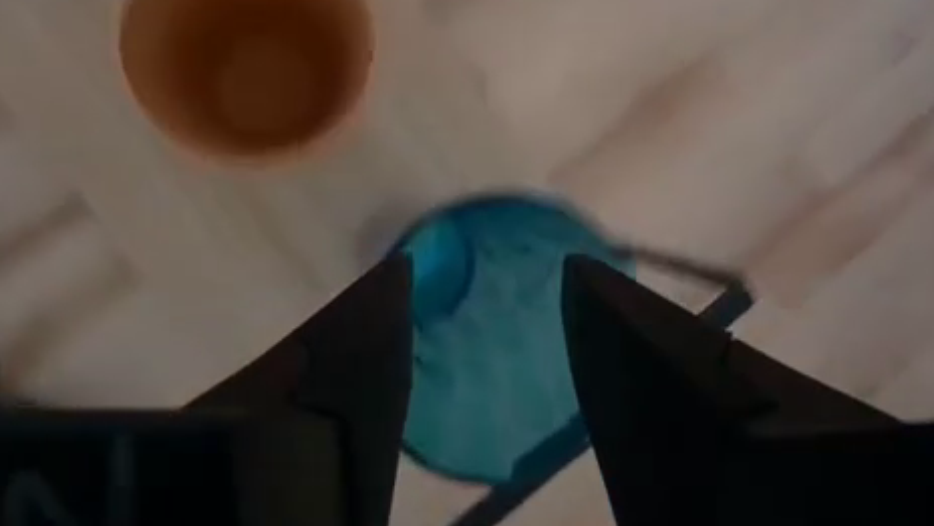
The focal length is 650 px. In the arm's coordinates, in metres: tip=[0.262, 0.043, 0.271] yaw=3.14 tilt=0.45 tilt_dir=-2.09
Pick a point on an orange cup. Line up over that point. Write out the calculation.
Orange cup: at (246, 39)
Where the gripper would land: (348, 231)
Gap right in the picture ≈ -0.052 m
Gap up in the picture ≈ 0.099 m
Picture right, in the arm's axes = (cos(yaw), sin(yaw)) = (cos(3.14), sin(3.14)) = (-1.000, 0.002)
Picture up, in the arm's axes = (-sin(yaw), cos(yaw)) = (-0.002, -1.000)
Move = gap right · picture right + gap up · picture up = -0.052 · (-1.000, 0.002) + 0.099 · (-0.002, -1.000) = (0.052, -0.099) m
Goal = tip + move = (0.262, 0.043) + (0.052, -0.099) = (0.314, -0.056) m
Length of the move = √(0.052² + (-0.099)²) = 0.112 m
Already lined up (within 0.02 m)? 0.112 ≥ 0.02, so no
